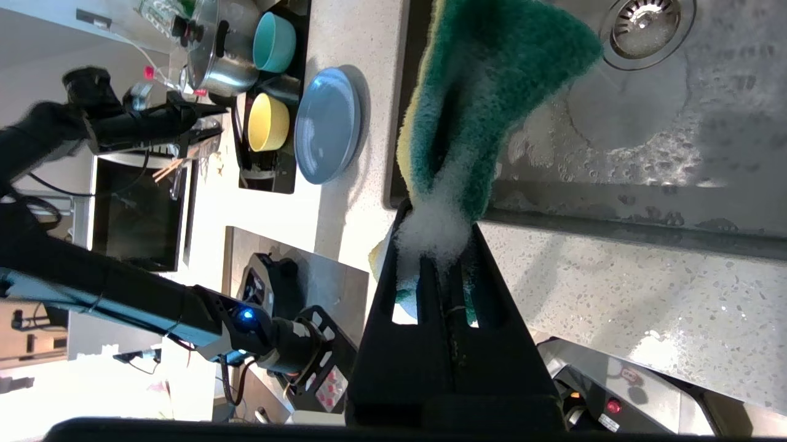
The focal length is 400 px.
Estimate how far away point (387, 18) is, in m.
0.610
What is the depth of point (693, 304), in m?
0.309
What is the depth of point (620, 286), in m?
0.349
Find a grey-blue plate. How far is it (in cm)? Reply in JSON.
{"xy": [326, 126], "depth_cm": 73.4}
